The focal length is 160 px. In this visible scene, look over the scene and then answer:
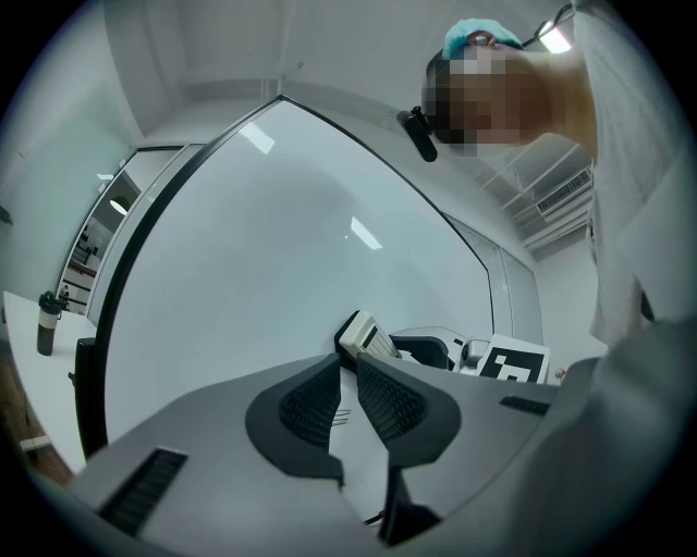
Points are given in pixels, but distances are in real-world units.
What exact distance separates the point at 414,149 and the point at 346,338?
222.6cm

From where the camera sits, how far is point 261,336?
0.165 m

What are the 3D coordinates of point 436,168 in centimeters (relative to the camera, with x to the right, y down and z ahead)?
(101.9, -126.8, 157.6)

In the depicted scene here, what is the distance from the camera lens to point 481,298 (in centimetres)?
63.5

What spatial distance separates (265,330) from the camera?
0.555ft

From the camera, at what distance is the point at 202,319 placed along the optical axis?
0.442 feet

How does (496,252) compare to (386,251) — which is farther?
(496,252)

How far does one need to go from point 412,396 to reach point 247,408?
6.7cm

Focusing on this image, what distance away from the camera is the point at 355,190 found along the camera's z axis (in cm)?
30.7

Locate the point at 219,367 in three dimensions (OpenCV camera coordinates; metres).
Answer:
(-0.134, 0.094, 0.132)

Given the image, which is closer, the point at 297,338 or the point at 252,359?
the point at 252,359

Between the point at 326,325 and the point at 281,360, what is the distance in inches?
2.78

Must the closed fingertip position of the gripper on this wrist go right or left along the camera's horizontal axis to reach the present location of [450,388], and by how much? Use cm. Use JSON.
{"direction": "right", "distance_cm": 3.7}

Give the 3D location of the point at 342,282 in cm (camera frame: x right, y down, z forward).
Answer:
(-0.9, 0.8, 24.1)

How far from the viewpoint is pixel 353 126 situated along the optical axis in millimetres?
1423

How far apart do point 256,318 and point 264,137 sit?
299mm

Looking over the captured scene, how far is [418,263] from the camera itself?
36.9 centimetres

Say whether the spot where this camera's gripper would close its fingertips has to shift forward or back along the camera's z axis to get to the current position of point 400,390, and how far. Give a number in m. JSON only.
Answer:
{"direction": "back", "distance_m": 0.042}

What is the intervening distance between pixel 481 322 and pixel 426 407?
771 mm

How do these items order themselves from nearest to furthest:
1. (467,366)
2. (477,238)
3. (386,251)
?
(467,366) < (386,251) < (477,238)

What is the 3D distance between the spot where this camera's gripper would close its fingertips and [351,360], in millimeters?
117

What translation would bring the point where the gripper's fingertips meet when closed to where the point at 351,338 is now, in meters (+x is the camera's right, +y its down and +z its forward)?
(-0.005, 0.020, 0.078)

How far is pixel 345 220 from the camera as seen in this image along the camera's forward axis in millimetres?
274

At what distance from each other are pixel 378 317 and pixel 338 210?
0.631ft

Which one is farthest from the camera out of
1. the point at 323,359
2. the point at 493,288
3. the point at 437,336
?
the point at 493,288

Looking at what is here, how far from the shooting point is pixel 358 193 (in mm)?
311

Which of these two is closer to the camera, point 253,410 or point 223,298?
point 253,410
